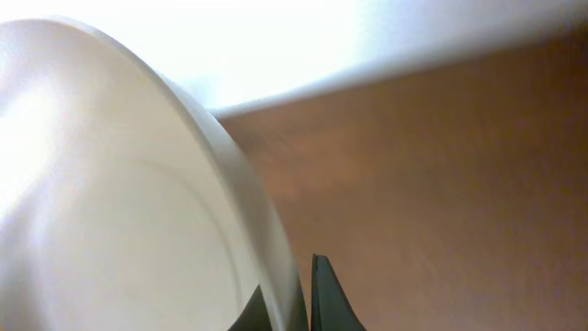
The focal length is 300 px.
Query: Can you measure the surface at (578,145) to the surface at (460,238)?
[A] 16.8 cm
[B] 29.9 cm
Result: A
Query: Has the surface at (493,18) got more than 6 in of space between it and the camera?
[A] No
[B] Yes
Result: B
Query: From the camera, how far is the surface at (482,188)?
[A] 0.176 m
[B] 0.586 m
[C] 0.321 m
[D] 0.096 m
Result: C
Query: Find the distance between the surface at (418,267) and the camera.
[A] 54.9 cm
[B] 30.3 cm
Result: B
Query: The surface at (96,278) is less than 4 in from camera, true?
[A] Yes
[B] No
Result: B
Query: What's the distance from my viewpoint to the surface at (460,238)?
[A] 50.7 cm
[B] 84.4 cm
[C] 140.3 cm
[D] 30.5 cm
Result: D
